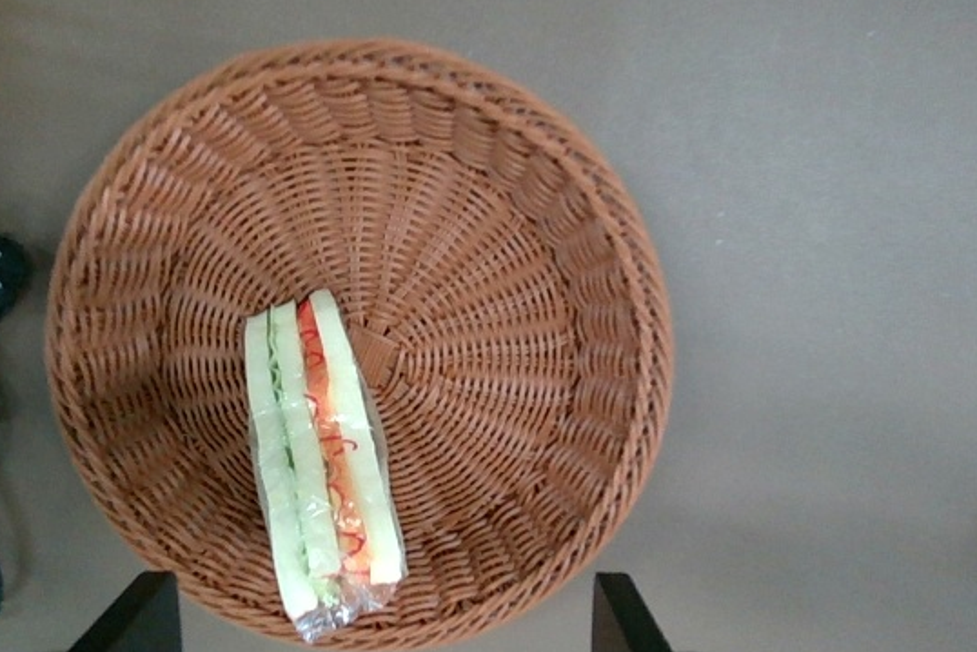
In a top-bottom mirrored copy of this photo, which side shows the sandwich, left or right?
left
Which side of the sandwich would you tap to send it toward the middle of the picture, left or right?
left
